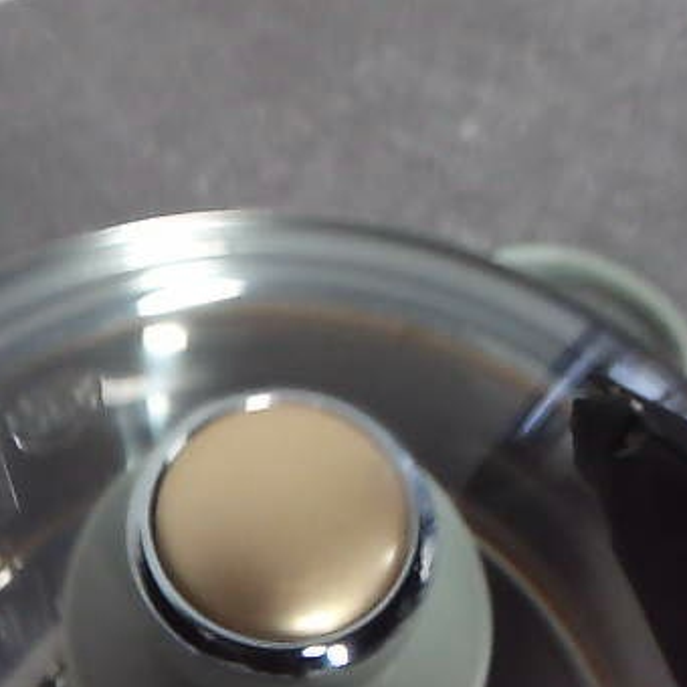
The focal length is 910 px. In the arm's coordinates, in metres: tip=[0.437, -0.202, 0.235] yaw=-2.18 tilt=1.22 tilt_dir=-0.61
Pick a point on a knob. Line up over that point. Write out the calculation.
Knob: pixel (287, 536)
Where the gripper would land: (279, 532)
Gap right in the image ≈ 0.001 m
Gap up in the image ≈ 0.000 m
Image right, in the arm's axes = (cos(yaw), sin(yaw)) = (cos(-2.18), sin(-2.18)) = (-0.572, -0.820)
Image up, in the arm's axes = (-sin(yaw), cos(yaw)) = (0.820, -0.572)
Move = gap right · image right + gap up · image up = 0.001 · (-0.572, -0.820) + 0.000 · (0.820, -0.572) = (-0.001, -0.001) m
New position = tip + move = (0.437, -0.202) + (-0.001, -0.001) = (0.436, -0.203) m
Length of the move = √((-0.001)² + (-0.001)²) = 0.001 m
Lined up already (within 0.02 m)? 0.001 < 0.02, so yes
